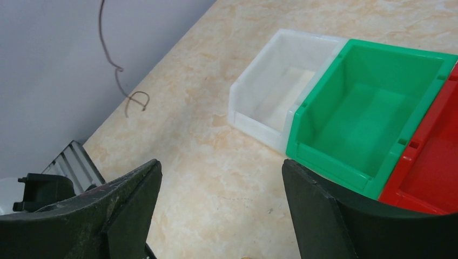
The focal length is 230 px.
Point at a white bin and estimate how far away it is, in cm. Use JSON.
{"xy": [274, 84], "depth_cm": 43.6}
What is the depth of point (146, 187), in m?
0.119
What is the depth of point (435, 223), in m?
0.043
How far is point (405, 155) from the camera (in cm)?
22.2
